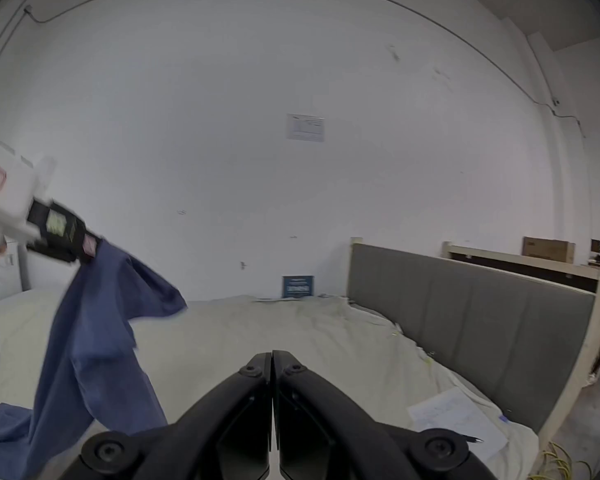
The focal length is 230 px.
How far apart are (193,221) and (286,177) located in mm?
556

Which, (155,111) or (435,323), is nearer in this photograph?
(435,323)

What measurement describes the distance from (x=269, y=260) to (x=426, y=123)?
1502mm

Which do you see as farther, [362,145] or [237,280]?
[362,145]

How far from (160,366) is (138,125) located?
128.1 cm

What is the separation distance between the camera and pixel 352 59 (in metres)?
1.30

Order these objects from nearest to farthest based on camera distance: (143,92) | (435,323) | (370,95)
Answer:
(435,323)
(143,92)
(370,95)

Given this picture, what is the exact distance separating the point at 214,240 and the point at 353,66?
4.825ft

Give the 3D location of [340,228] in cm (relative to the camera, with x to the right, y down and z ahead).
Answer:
(23.6, -6.5, 134.3)

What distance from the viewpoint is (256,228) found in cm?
123.3

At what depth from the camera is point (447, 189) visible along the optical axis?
1.53 metres

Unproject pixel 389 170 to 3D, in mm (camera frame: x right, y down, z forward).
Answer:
(576, -446, 1401)

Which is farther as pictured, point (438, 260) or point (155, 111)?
point (155, 111)

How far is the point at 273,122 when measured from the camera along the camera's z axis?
121.9 centimetres

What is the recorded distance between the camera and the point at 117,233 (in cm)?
104.1

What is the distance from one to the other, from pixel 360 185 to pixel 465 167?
107.6 centimetres

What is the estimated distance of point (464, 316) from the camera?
489 mm

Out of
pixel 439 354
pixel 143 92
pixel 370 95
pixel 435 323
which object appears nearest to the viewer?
pixel 439 354

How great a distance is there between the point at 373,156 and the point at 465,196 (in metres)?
0.93

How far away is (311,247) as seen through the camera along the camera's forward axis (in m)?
1.31

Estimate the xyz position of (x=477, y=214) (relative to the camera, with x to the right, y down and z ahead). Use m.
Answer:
(1.517, -0.232, 1.634)

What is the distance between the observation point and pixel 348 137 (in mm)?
1326

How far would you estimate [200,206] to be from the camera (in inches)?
45.49
